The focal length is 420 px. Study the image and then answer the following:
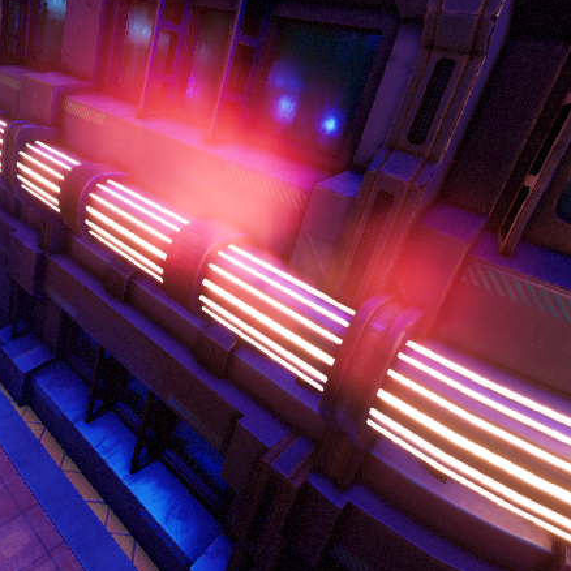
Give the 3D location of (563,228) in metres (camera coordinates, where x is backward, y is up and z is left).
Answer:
(-3.20, 0.42, -1.95)

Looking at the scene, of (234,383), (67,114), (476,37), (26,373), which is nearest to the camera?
(476,37)

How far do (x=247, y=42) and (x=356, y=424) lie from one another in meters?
3.57

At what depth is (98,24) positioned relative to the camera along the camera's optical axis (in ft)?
16.9

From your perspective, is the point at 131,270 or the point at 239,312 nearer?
the point at 239,312

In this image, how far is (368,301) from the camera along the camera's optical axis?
9.49 ft

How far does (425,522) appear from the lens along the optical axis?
390 cm

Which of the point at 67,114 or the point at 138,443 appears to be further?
the point at 138,443

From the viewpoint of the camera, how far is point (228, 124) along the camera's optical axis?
172 inches

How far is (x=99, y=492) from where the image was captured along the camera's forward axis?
6.22 metres

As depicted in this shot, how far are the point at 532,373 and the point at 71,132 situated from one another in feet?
18.5

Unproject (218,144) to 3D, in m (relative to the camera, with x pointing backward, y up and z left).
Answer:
(-4.24, 1.50, 0.72)

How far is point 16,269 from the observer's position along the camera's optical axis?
6345 mm

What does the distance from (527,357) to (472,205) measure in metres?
1.13

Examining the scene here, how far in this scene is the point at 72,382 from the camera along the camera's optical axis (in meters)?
6.94

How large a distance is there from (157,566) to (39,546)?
154 centimetres

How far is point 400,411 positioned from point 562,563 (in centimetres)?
197

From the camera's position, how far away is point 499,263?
2935mm

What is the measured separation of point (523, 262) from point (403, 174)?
3.32 ft

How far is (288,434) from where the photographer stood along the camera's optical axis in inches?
170

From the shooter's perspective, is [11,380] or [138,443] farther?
[11,380]

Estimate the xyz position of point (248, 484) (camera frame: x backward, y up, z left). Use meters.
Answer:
(-4.31, -1.97, 0.40)

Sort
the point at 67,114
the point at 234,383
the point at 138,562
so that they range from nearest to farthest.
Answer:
the point at 234,383, the point at 67,114, the point at 138,562
